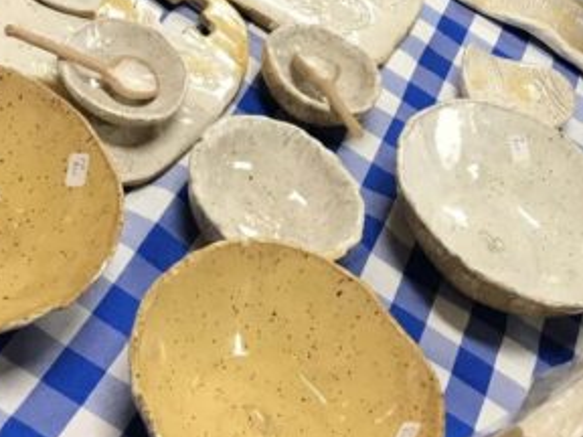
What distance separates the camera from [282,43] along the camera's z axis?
4.15ft

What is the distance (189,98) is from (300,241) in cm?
23

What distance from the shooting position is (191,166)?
3.57 ft

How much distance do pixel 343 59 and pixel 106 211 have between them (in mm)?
456

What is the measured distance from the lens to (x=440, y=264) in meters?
1.13

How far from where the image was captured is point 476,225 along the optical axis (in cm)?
120

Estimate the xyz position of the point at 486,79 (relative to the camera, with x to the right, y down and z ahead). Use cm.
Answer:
(28, -20, 139)

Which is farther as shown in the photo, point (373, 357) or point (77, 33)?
point (77, 33)

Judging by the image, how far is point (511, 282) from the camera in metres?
1.13

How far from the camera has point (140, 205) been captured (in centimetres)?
111

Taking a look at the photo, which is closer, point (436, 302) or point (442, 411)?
point (442, 411)

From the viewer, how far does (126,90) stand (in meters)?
1.12

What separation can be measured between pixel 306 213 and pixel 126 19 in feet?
1.05

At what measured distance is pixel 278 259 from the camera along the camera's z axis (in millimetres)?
982

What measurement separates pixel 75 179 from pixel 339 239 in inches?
11.7

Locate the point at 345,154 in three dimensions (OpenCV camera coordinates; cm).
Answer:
(7, -8, 125)

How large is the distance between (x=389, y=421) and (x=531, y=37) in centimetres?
81

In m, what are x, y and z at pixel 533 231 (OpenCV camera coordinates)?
(0.30, 0.02, 1.22)

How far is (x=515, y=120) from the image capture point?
130 cm

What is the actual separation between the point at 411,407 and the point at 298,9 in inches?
25.3

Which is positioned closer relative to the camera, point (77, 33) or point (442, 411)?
point (442, 411)
